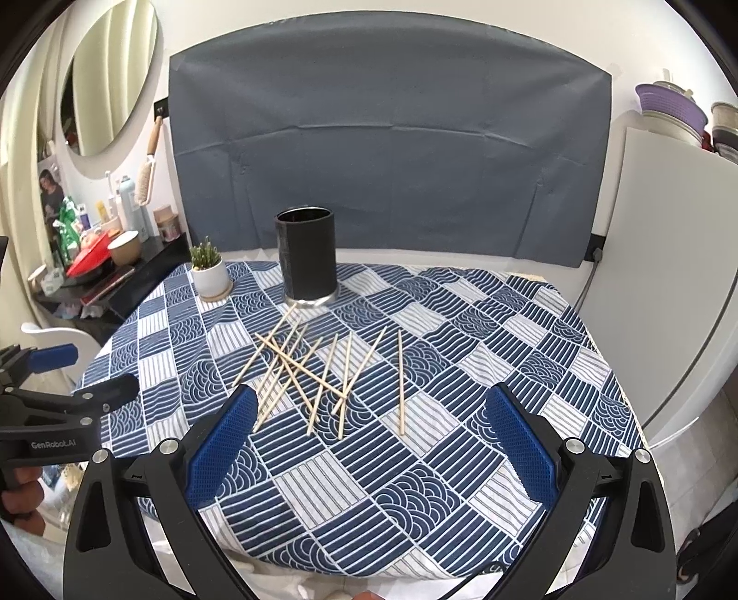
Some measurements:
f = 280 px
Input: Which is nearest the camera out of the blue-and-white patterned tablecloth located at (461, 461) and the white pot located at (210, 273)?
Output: Closer: the blue-and-white patterned tablecloth
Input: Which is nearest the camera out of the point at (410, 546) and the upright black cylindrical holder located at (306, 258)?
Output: Closer: the point at (410, 546)
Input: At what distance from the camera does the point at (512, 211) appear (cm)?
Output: Approximately 60.7 centimetres.
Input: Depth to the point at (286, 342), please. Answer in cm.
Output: That's 43.2 centimetres.
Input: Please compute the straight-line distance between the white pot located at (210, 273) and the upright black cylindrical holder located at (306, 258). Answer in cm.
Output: The distance is about 20.5 centimetres.
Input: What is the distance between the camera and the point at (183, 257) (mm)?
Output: 689 millimetres or so.
